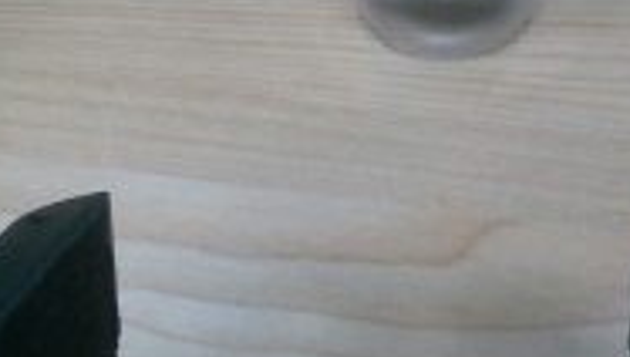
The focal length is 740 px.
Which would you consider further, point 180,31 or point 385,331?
point 180,31

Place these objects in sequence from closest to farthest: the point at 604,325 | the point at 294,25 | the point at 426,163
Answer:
the point at 604,325
the point at 426,163
the point at 294,25

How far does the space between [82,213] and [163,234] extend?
7.5 centimetres

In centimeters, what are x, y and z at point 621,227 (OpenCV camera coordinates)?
(6.4, 1.0, 15.4)

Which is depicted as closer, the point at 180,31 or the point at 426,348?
the point at 426,348

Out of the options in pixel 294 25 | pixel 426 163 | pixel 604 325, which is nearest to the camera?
pixel 604 325

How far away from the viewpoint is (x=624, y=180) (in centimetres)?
16.0

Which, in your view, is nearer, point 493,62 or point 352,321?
point 352,321

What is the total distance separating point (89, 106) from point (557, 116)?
0.390ft

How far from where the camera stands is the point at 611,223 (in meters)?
0.154

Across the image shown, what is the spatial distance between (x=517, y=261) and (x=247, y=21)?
0.103m

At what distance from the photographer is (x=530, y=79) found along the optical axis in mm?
182

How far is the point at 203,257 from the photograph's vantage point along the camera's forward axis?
6.34 inches

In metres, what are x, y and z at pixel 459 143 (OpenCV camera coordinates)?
(0.034, -0.008, 0.172)

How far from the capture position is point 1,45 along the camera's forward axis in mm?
215

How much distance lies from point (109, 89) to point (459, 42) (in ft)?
0.305

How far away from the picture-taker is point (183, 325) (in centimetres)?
15.1

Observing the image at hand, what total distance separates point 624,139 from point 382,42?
6.6 cm

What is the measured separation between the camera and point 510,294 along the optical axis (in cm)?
14.7

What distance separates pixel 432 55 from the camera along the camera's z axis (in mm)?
188

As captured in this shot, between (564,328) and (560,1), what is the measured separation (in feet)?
0.314

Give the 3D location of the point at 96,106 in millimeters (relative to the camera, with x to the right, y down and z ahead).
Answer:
(-58, -19, 194)

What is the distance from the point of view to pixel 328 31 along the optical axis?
0.201 m
